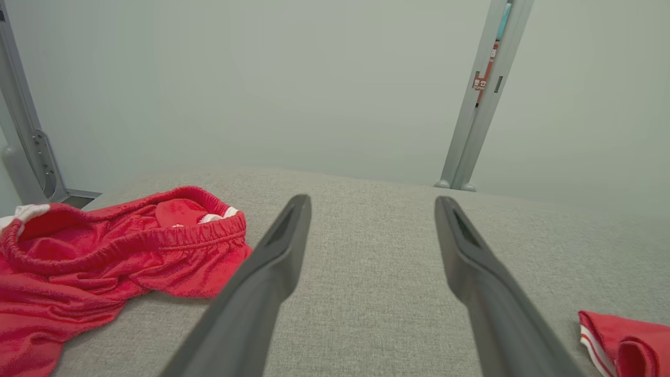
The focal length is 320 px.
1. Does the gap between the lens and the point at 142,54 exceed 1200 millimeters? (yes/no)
no
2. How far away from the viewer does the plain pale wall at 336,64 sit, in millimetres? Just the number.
650
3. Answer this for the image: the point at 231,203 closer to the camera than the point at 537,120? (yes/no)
yes
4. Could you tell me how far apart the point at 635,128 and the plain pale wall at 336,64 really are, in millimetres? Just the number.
693
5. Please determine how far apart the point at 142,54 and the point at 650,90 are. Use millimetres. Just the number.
1094
